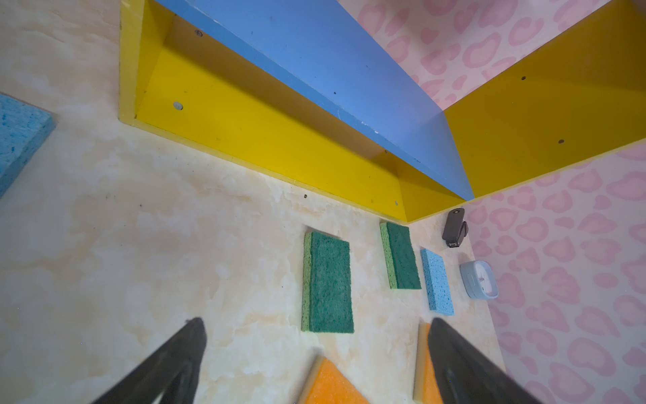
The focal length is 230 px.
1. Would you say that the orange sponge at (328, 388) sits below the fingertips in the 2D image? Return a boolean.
True.
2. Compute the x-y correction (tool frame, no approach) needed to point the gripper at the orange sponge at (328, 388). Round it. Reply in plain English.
2 cm to the right and 19 cm down in the end effector's frame.
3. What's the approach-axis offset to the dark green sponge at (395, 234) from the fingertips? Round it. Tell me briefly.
Around 30 cm to go.
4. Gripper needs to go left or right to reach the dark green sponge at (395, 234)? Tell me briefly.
Easy: right.
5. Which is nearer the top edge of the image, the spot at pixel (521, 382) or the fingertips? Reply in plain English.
The fingertips are nearer the top of the image than the spot at pixel (521, 382).
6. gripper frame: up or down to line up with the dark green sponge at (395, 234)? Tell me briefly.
Go down.
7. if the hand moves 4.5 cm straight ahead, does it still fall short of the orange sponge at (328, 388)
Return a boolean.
true
